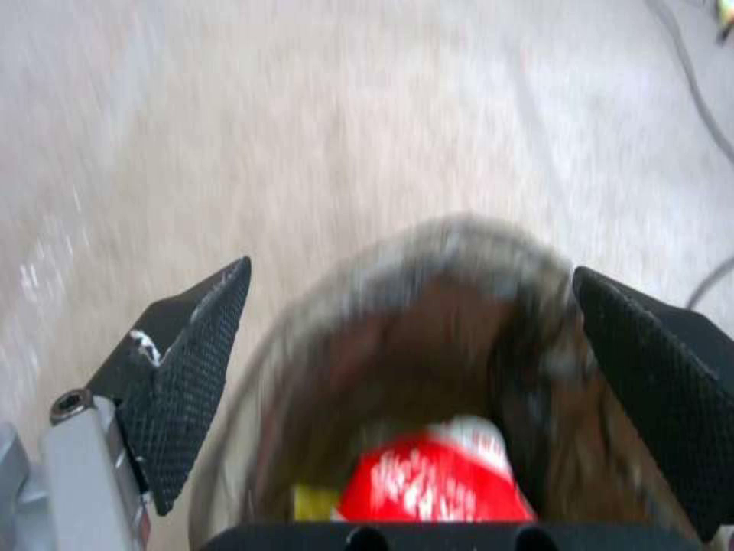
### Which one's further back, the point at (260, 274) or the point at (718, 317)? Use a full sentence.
Comparing the point at (260, 274) with the point at (718, 317), the object at greater depth is the point at (718, 317).

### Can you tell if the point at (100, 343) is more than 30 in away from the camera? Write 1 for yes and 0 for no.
0

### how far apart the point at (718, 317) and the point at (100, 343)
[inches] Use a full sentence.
As the crow flies, the point at (718, 317) to the point at (100, 343) is 35.8 in.

